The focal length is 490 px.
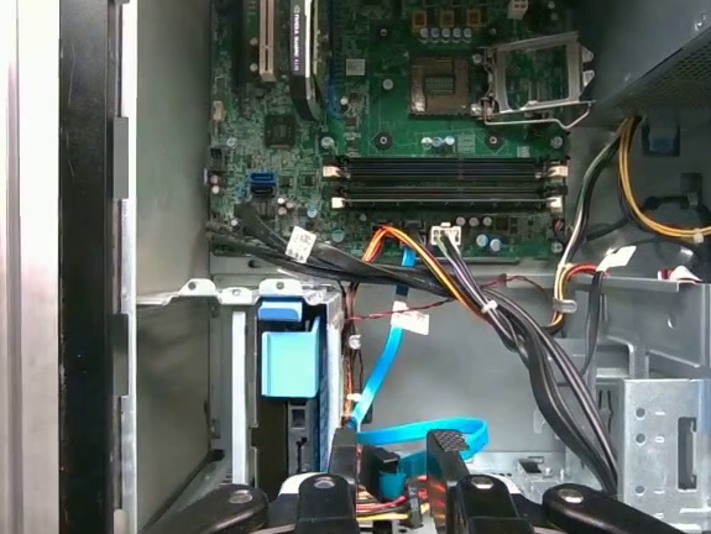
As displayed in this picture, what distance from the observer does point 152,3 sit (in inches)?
9.90

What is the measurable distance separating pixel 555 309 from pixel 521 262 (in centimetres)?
4.4

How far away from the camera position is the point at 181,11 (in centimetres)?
28.9

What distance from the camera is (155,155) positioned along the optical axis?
0.848 feet

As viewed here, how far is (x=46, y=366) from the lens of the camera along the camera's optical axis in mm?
367

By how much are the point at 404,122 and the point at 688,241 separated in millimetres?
192

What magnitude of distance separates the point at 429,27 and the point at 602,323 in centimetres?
22.3

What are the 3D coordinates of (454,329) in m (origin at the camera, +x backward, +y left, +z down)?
(-0.353, -0.071, 0.045)

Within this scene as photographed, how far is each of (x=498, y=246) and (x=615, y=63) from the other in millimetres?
127

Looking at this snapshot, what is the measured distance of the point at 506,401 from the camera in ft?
1.15

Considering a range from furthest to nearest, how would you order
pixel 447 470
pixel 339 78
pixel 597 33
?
pixel 339 78, pixel 597 33, pixel 447 470

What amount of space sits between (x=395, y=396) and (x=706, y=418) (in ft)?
0.67

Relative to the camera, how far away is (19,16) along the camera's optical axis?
1.205 ft

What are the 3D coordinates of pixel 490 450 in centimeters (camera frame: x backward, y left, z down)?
(-35.3, -9.8, 13.3)

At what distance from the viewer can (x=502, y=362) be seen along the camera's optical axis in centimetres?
35.2

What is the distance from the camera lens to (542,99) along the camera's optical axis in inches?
12.66

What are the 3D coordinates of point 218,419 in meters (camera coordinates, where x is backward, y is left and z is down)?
(-0.356, 0.099, 0.110)

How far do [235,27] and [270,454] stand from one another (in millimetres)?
281

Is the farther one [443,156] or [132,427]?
[443,156]

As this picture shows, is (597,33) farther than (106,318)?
Yes

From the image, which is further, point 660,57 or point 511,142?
point 511,142

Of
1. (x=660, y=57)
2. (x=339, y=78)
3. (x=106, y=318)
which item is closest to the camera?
(x=106, y=318)

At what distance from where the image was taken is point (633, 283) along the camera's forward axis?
233 mm
